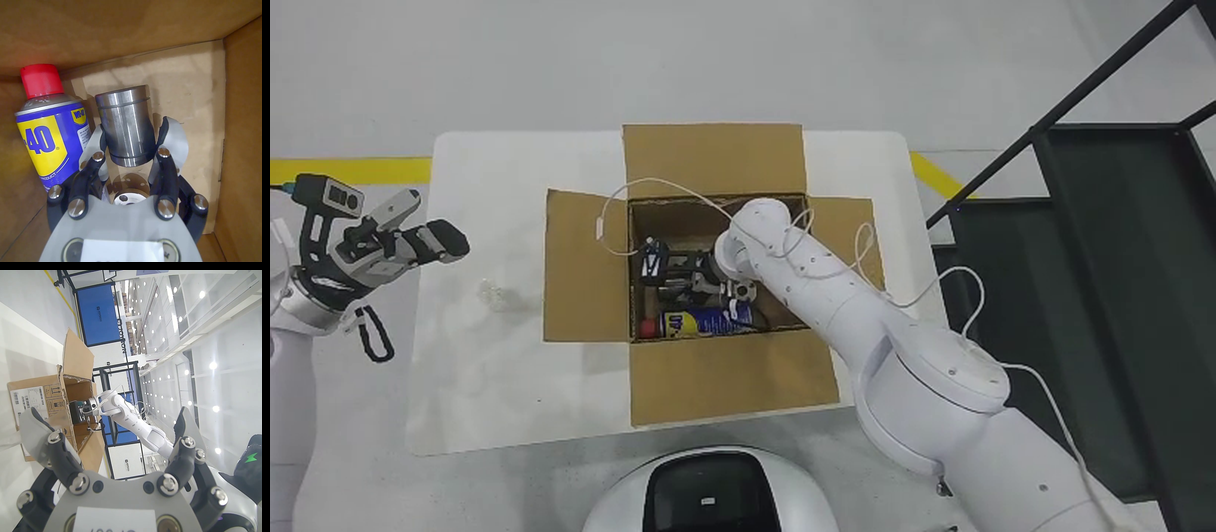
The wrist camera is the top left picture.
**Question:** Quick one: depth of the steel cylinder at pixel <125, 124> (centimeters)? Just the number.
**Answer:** 9.6

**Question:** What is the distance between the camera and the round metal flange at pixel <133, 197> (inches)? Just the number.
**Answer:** 6.3

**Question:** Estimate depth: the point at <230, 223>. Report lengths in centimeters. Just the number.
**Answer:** 15.1

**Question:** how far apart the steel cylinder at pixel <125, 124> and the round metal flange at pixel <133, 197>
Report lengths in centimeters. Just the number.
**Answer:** 11.5

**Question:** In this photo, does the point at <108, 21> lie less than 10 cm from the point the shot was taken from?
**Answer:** yes

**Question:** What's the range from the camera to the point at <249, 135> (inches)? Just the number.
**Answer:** 4.2

